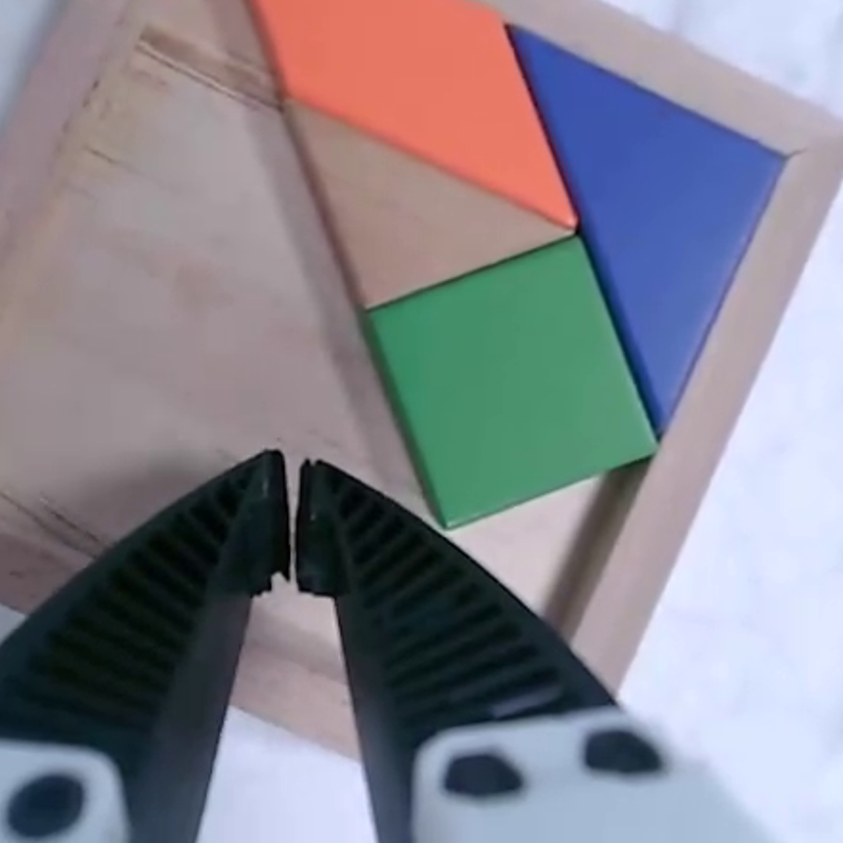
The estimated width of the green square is 3.5 cm.
